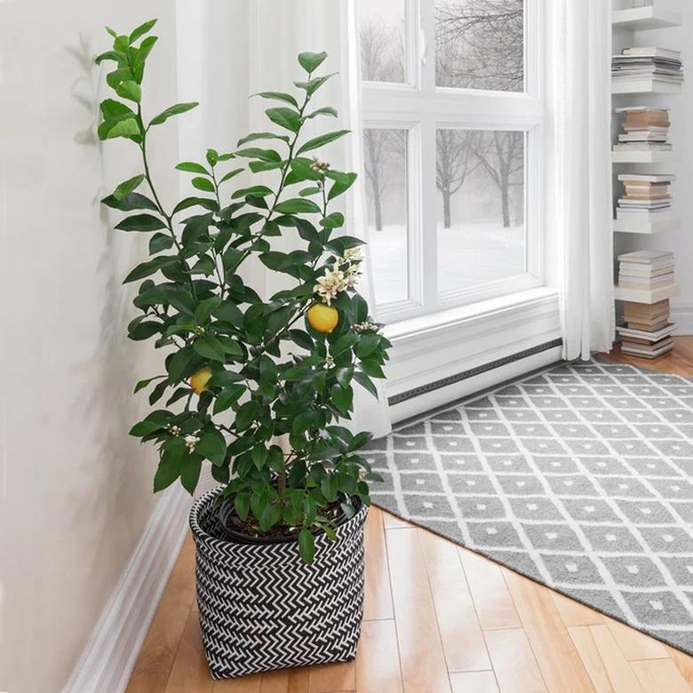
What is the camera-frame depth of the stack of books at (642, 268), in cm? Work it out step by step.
Edges: (618, 270), (674, 270)
Physical size across the view ≈ 26.0 cm
Size in pixels = 674 − 618 = 56 px
Focal length ≈ 890 px
Distance from the camera = focal length × physical size ÷ size in pixels = 890 × 26.0 ÷ 56 = 413.2 cm
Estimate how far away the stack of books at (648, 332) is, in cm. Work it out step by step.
Edges: (646, 303), (646, 358)
Physical size across the view ≈ 25.4 cm
Size in pixels = 358 − 303 = 55 px
Distance from the camera = focal length × physical size ÷ size in pixels = 890 × 25.4 ÷ 55 = 411.0 cm
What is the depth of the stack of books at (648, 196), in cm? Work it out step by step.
Edges: (617, 200), (672, 200)
Physical size across the view ≈ 25.2 cm
Size in pixels = 672 − 617 = 55 px
Distance from the camera = focal length × physical size ÷ size in pixels = 890 × 25.2 ÷ 55 = 407.8 cm
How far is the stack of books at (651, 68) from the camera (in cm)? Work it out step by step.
Edges: (611, 62), (683, 66)
Physical size across the view ≈ 31.9 cm
Size in pixels = √((683 − 611)² + (66 − 62)²) = 72 px
Distance from the camera = focal length × physical size ÷ size in pixels = 890 × 31.9 ÷ 72 = 394.3 cm
